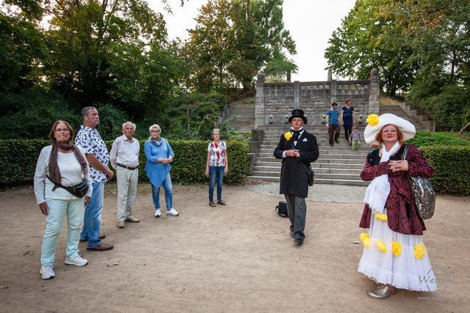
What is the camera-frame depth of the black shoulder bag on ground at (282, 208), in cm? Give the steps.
Edges: (281, 200), (281, 217)
Physical size parallel to the image plane ≈ 34.9 cm
Apparent size = 217 - 200 = 17 px
Focal length ≈ 270 px
Distance from the camera = focal length * physical size / apparent size = 270 * 34.9 / 17 = 554.3 cm
